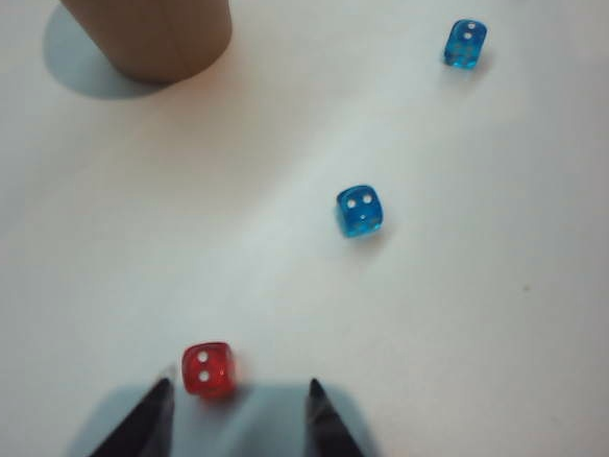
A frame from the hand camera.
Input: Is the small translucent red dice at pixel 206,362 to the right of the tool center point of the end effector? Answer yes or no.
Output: No
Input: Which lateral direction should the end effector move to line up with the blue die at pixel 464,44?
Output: Right
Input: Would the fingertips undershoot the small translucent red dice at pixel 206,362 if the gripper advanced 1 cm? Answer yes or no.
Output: Yes
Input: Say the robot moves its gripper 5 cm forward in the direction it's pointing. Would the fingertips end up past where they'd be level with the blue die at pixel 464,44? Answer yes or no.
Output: No
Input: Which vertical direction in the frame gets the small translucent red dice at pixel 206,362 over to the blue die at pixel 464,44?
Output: Up
